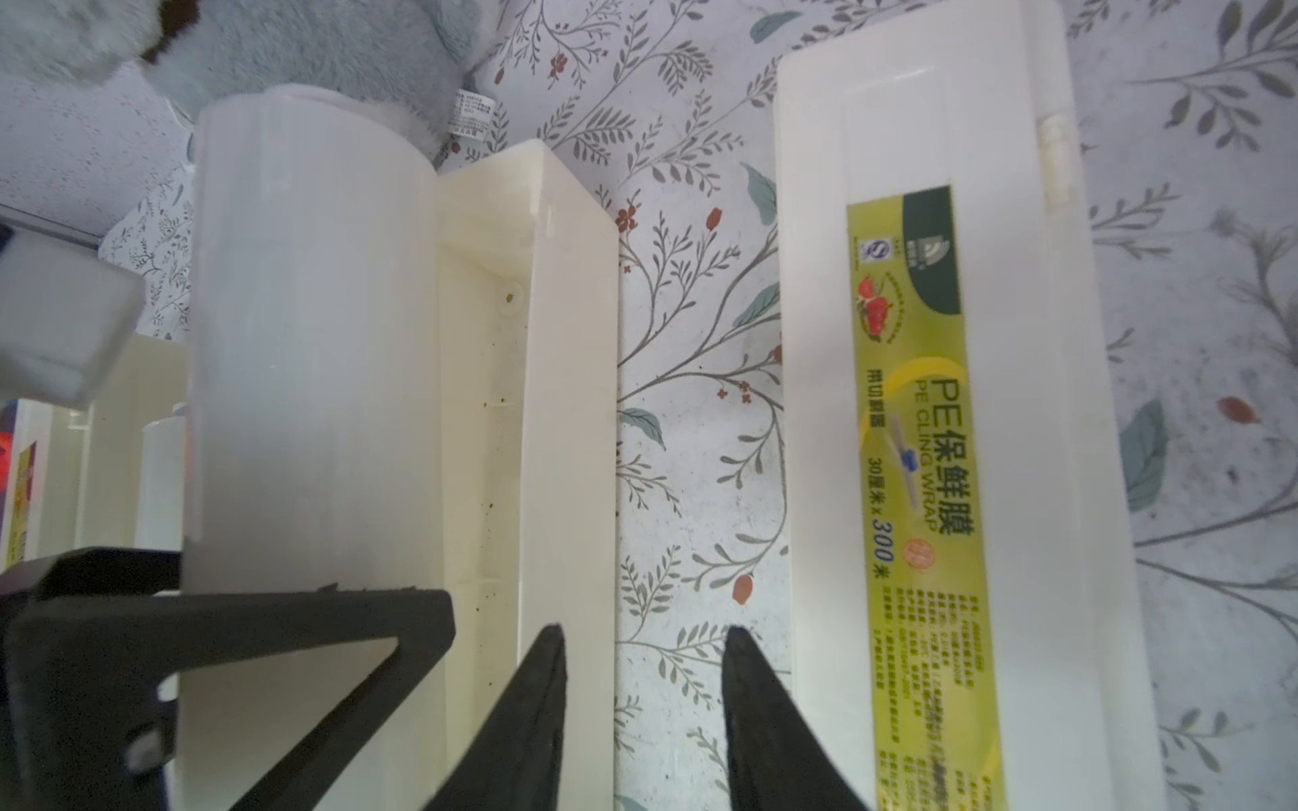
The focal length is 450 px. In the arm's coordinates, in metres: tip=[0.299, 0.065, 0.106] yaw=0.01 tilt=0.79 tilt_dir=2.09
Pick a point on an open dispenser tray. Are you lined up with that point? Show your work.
Open dispenser tray: at (568, 352)
Where the gripper would land if lowered vertically: (753, 583)
Gap right in the image ~ -0.063 m
Gap up in the image ~ 0.086 m
Image right, in the arm's axes = (cos(yaw), sin(yaw)) = (cos(0.01), sin(0.01)) = (1.000, 0.010)
Image up, in the arm's axes = (-sin(yaw), cos(yaw)) = (-0.010, 1.000)
Move = gap right * image right + gap up * image up = -0.063 * (1.000, 0.010) + 0.086 * (-0.010, 1.000) = (-0.064, 0.085) m
Goal = tip + move = (0.299, 0.065) + (-0.064, 0.085) = (0.235, 0.150) m
Length of the move = sqrt((-0.064)**2 + 0.085**2) = 0.106 m
Lined up (within 0.02 m)? 0.106 >= 0.02, so no
